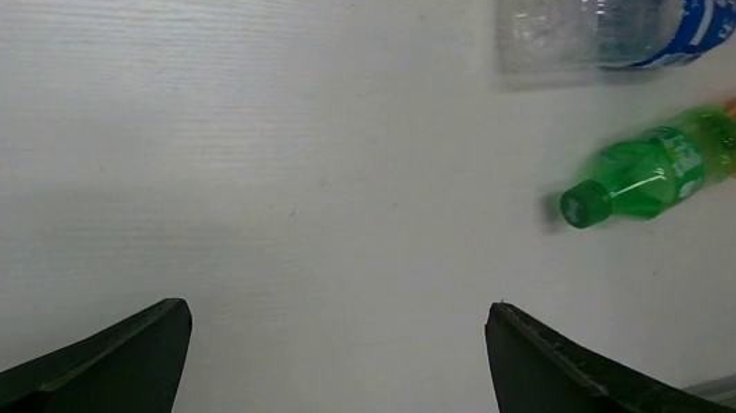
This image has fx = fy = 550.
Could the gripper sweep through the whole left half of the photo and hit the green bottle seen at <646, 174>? no
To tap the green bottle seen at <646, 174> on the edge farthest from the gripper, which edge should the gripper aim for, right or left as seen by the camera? right
